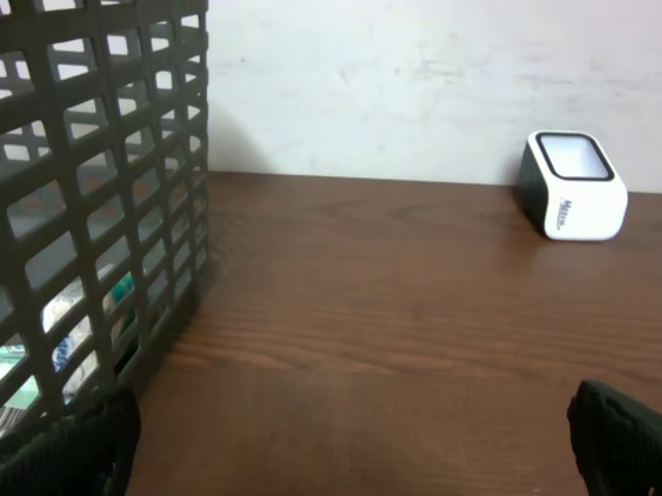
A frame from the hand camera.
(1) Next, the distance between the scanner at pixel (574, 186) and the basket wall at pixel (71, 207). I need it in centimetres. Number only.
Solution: 45.0
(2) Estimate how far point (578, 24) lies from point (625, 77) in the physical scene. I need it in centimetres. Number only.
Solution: 9.3
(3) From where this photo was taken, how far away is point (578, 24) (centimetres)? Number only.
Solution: 49.9
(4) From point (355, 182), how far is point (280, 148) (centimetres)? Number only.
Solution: 11.0
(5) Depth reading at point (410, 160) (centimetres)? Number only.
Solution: 60.0
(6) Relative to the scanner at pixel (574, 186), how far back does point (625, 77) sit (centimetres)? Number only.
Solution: 7.0
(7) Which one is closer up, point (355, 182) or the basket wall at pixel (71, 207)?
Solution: basket wall at pixel (71, 207)
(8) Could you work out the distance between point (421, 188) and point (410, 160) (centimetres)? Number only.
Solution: 4.3
